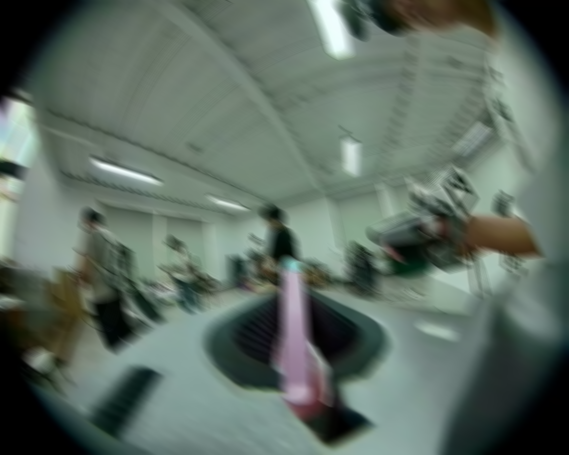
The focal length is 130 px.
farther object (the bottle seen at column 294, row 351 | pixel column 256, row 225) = pixel column 256, row 225
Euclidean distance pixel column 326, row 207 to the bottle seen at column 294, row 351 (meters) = 4.40
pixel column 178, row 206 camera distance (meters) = 3.65
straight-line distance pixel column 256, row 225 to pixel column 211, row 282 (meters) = 2.59
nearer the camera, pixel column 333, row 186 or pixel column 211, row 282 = pixel column 211, row 282
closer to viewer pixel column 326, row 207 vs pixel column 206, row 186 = pixel column 206, row 186
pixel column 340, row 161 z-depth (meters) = 2.45
